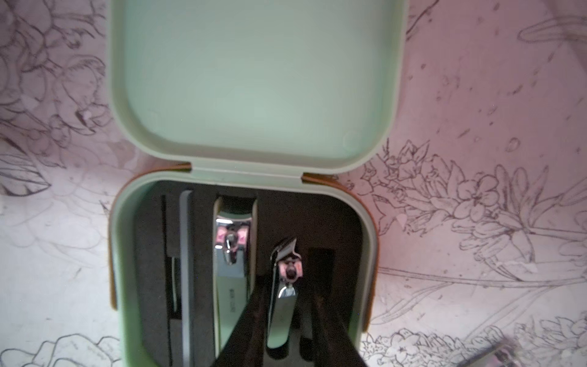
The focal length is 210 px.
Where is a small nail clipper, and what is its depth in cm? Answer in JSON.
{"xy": [283, 305], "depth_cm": 9.7}
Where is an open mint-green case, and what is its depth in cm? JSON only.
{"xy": [121, 254], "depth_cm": 9.4}
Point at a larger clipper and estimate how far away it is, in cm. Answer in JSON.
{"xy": [233, 270], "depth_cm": 9.4}
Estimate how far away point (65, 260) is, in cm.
10.6
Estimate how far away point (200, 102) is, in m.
0.087
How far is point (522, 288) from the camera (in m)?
0.109
